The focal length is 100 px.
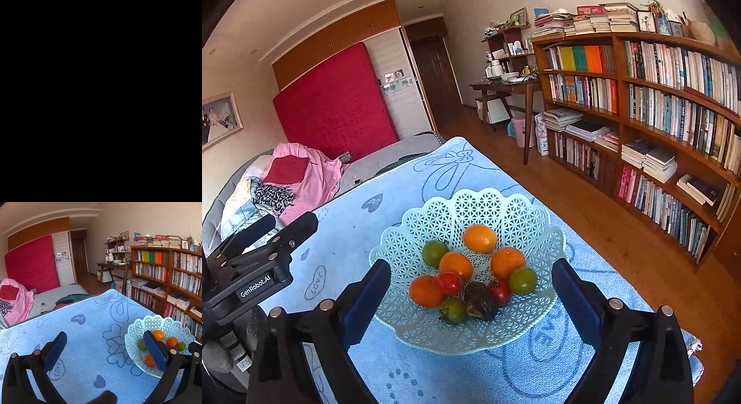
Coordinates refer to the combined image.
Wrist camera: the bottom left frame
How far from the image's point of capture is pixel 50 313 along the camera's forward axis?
1.581 feet

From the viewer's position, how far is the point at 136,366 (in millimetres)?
198

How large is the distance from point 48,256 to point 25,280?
41.18 inches

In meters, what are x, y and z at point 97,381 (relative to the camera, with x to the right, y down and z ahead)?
(-0.011, 0.194, 0.177)

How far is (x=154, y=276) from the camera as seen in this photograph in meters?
1.38

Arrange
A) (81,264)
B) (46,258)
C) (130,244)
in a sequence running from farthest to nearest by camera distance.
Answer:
1. (81,264)
2. (46,258)
3. (130,244)

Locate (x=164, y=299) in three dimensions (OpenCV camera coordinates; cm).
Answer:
(96.7, -6.0, 121.8)

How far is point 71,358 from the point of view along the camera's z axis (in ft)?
0.79

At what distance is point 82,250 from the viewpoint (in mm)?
4940

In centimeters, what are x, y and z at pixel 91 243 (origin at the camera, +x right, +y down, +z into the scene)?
(-48.8, -281.9, 391.6)

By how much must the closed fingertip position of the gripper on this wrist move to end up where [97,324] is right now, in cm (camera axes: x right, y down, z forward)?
(-1.8, 4.7, 23.2)

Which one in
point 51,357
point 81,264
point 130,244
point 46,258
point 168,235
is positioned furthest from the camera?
point 81,264

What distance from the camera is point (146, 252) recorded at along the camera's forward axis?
1371 millimetres

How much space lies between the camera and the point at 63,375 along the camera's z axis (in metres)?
0.19

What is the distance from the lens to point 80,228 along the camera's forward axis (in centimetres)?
377.3

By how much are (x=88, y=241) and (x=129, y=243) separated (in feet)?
10.68

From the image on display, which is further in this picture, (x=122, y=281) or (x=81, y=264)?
(x=81, y=264)

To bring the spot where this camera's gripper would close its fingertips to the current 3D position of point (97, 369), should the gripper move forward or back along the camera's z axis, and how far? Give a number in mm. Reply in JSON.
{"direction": "forward", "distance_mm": 79}

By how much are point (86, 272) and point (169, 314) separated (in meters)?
5.00

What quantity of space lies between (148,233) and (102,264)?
1.37 m

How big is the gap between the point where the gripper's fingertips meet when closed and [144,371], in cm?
12.0

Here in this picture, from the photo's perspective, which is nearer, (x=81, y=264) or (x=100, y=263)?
(x=100, y=263)

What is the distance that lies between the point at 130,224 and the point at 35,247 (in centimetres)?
270.8

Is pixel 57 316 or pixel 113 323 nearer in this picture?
pixel 113 323

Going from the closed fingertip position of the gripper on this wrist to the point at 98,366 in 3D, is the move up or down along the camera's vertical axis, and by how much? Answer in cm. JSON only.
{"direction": "down", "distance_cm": 13.2}

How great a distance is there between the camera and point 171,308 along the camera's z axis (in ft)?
3.85

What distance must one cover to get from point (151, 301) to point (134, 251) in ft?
3.30
